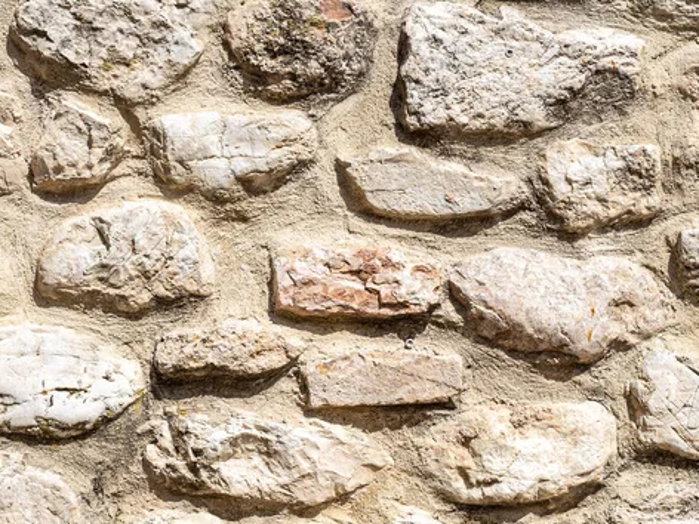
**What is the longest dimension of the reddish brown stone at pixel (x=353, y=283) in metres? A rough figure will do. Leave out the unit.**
0.2

